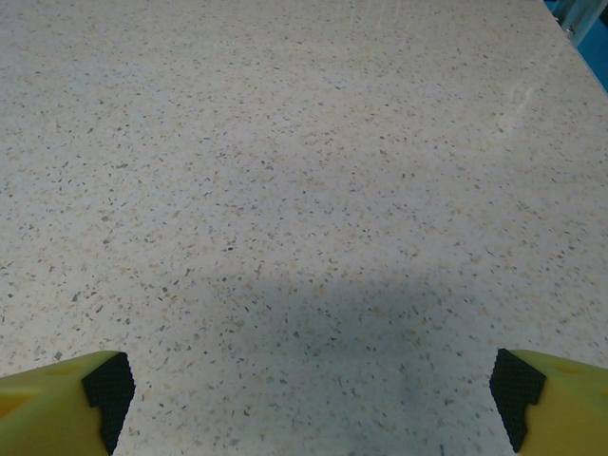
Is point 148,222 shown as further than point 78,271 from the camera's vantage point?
Yes

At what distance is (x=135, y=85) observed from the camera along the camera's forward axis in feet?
0.996

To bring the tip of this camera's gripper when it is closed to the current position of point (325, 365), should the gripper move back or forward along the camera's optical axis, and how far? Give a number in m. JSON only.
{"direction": "forward", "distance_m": 0.096}

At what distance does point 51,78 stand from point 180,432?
0.298 meters

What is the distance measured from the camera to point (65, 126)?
274mm

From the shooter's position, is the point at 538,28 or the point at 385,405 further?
the point at 538,28

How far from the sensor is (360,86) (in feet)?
1.041

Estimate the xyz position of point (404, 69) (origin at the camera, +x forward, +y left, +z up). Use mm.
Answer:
(335, -89, 147)

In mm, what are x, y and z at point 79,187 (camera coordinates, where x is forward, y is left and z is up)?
(243, 149, 29)

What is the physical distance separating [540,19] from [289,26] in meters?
0.275

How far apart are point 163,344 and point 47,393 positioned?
128 millimetres

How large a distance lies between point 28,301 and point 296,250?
0.150 meters

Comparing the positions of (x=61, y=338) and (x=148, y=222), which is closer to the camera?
(x=61, y=338)

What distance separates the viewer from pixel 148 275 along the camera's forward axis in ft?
0.693

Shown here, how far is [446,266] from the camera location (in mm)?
225

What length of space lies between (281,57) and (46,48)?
20.8cm

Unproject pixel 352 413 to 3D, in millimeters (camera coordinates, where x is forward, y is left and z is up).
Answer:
(177, -23, -87)

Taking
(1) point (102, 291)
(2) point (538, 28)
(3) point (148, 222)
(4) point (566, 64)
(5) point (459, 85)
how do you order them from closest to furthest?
(1) point (102, 291) < (3) point (148, 222) < (5) point (459, 85) < (4) point (566, 64) < (2) point (538, 28)

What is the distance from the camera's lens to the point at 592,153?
0.943 ft

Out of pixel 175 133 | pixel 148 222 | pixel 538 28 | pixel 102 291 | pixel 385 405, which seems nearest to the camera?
pixel 385 405

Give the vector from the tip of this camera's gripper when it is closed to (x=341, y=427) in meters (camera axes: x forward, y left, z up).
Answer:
(0.081, -0.016, -0.057)

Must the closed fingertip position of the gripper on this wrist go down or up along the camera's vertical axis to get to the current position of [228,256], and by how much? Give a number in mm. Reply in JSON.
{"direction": "up", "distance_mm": 20}

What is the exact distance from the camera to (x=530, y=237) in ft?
0.788

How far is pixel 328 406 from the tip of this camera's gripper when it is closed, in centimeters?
10.0

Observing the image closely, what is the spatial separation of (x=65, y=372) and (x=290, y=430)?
0.121 meters

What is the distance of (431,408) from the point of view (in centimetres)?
18.0

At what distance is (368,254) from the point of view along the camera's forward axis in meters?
0.227
